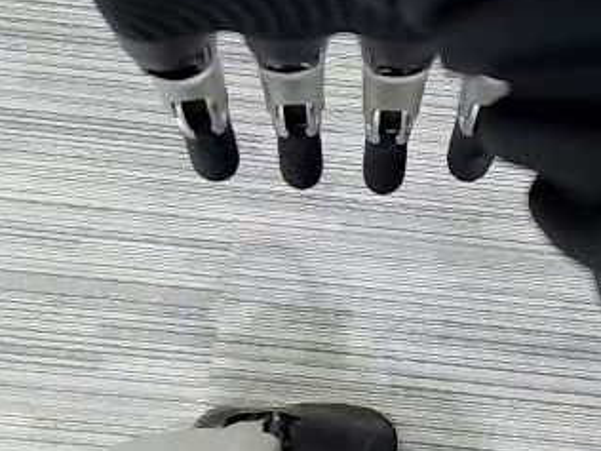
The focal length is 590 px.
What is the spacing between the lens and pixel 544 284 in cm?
58.1

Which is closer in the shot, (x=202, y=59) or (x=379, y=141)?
(x=202, y=59)

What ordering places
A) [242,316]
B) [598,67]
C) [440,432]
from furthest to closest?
[242,316], [440,432], [598,67]

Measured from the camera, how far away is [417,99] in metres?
0.141

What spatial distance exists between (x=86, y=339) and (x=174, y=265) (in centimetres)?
10.4

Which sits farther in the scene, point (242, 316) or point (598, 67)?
point (242, 316)

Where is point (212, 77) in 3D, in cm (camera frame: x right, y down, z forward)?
(-2.0, -3.5, 14.7)

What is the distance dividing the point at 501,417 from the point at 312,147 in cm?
41.3

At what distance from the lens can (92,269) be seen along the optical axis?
613 mm

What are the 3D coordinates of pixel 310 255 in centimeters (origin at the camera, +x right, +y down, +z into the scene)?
(1.3, 3.1, 60.6)

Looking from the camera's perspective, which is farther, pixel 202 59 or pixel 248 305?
pixel 248 305

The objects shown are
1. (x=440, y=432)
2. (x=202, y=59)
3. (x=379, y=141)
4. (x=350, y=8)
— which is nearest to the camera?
(x=350, y=8)

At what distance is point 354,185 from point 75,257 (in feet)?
0.945

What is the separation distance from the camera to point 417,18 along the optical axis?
0.071 m

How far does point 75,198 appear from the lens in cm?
64.0

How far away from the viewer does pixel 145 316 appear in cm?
59.4

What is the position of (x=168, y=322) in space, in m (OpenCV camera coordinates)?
(-0.125, 0.094, 0.591)

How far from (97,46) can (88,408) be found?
391 mm

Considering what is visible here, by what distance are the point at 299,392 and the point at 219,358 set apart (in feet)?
0.274

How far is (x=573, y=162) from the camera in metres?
0.061

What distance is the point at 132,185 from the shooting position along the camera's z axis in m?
0.642

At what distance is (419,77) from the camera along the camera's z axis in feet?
0.418

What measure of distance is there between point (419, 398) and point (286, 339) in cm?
14.1
